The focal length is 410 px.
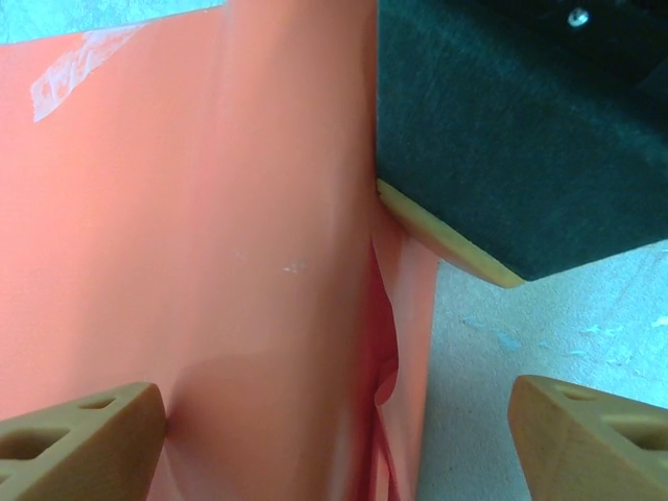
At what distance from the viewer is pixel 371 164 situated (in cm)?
8.6

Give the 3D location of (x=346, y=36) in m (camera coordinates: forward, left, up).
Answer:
(0.088, -0.004, 0.046)

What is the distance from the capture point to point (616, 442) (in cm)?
6.3

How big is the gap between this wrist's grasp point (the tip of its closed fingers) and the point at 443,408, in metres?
0.058

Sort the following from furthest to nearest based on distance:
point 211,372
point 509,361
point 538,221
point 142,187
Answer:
1. point 509,361
2. point 142,187
3. point 211,372
4. point 538,221

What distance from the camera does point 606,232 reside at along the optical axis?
0.199 feet

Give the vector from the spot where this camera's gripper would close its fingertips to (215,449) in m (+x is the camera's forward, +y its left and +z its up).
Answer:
(-0.007, 0.025, -0.009)

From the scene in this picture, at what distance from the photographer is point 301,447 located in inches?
3.19

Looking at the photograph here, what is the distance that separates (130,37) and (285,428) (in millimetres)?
109

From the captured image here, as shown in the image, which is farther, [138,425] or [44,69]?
[44,69]

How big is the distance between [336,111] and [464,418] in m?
0.105

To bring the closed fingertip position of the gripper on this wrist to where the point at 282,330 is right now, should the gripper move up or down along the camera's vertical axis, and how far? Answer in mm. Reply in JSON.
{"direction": "up", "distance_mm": 17}

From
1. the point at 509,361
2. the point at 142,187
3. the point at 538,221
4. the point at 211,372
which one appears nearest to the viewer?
the point at 538,221

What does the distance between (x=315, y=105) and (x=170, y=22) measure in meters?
0.053

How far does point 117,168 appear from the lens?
112mm

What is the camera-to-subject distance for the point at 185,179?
103mm

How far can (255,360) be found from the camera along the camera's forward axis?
8.5cm

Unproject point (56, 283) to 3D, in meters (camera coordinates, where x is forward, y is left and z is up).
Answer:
(0.115, 0.078, -0.010)

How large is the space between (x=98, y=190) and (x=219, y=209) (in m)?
0.045

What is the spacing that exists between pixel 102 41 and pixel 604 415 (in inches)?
5.87

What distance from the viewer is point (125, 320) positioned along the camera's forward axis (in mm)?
106

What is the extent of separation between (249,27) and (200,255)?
0.179 ft

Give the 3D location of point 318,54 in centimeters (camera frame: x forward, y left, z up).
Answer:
(8.8, 0.2, 4.2)

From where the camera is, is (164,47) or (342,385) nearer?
(342,385)

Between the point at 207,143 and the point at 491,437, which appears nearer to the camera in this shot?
the point at 207,143

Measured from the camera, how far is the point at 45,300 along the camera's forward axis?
0.378ft

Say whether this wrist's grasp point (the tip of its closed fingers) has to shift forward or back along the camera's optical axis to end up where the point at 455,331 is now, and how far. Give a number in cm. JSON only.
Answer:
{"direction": "forward", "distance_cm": 4.3}
